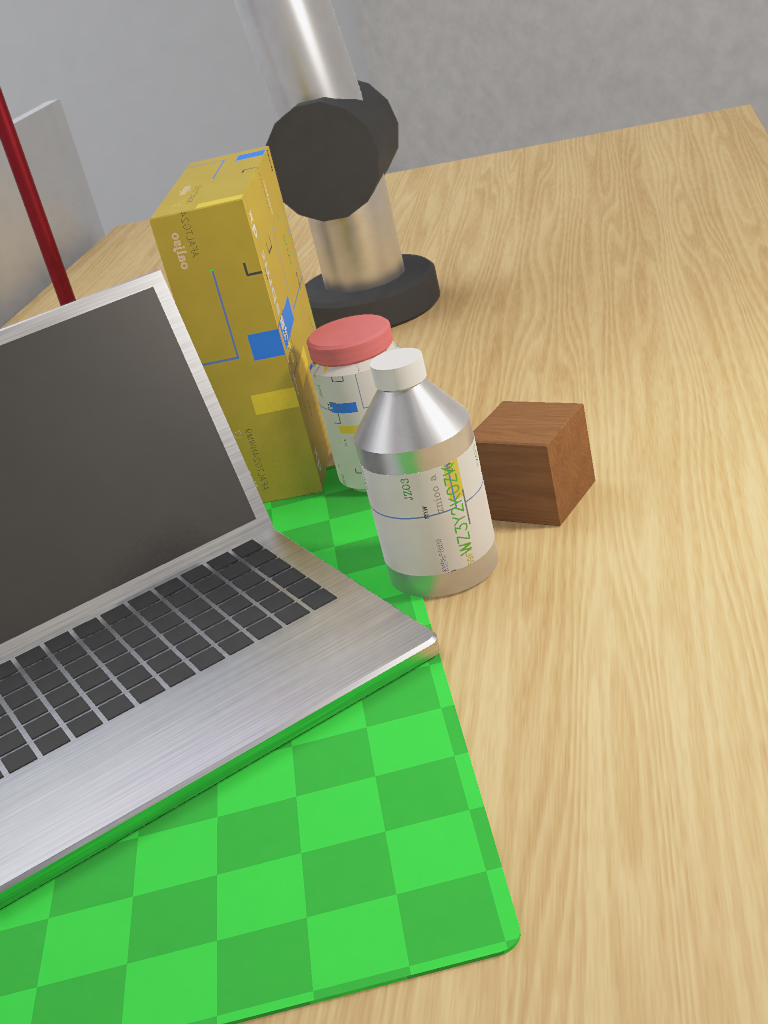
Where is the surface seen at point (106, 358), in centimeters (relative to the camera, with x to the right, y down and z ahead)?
(-17.6, -9.7, 77.0)

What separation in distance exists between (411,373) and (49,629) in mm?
280

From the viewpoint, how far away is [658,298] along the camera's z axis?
1067mm

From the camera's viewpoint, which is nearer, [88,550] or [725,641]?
[725,641]

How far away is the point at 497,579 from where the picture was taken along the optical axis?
0.72 m

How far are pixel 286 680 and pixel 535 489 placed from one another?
206 millimetres

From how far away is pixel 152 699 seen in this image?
66.6 centimetres

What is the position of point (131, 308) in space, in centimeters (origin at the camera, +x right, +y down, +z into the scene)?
(-16.2, -13.0, 77.7)

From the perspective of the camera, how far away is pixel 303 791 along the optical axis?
23.19 inches

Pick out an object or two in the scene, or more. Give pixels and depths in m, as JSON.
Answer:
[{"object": "cube", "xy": [535, 461], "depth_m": 0.743}]

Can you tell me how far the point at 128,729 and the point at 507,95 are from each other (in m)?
4.26

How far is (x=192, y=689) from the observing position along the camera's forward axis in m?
0.67

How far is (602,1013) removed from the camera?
0.45 m

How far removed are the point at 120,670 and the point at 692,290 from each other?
629 mm

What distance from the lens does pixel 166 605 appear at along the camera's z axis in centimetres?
75.2

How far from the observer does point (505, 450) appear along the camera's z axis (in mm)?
750

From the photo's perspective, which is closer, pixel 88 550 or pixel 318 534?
pixel 88 550
